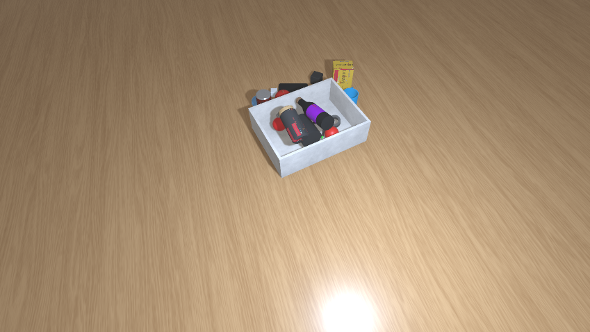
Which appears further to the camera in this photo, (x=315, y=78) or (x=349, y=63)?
(x=315, y=78)

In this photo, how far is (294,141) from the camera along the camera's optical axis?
1.228m

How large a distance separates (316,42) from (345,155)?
78.2 centimetres

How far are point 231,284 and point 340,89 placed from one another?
881mm

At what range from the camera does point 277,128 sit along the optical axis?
136.8 cm

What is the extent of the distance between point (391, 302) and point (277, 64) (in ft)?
4.030

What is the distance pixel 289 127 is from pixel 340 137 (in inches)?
8.07

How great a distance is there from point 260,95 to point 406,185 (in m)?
0.697

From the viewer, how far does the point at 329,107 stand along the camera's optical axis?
1481mm

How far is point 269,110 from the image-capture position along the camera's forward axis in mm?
1381

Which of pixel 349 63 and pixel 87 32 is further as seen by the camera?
pixel 87 32

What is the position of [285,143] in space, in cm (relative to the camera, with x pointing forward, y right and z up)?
(136.5, -3.7, 9.7)

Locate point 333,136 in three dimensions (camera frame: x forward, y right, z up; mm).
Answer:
(1228, 147, 114)

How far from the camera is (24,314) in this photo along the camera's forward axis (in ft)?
3.295

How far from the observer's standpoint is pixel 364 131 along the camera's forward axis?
1.301 metres

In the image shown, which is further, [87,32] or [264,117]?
[87,32]

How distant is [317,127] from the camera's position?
1.412 metres

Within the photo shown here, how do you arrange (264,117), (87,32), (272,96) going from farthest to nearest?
(87,32) > (272,96) > (264,117)

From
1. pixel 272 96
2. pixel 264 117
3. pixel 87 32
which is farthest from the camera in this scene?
pixel 87 32

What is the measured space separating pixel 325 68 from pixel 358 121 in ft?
1.479

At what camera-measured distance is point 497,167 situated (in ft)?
4.163

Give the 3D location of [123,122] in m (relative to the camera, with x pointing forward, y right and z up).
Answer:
(1.464, -0.778, 0.199)

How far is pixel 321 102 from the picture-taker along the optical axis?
1500 mm
